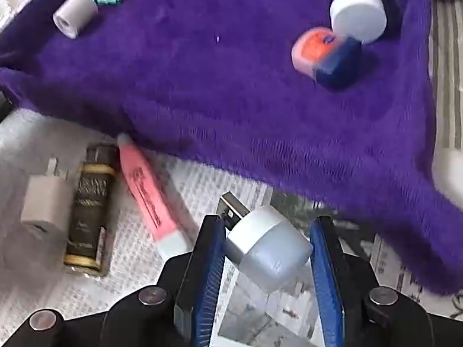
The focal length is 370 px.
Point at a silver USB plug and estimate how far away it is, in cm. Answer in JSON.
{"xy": [268, 248], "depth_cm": 10.7}
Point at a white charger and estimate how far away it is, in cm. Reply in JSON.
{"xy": [44, 203], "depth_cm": 17.1}
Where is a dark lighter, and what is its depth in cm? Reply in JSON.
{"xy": [93, 208], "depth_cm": 18.4}
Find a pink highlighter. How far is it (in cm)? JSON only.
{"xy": [149, 202], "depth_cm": 18.2}
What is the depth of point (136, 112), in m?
0.183
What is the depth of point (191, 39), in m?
0.255
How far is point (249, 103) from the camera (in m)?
0.217
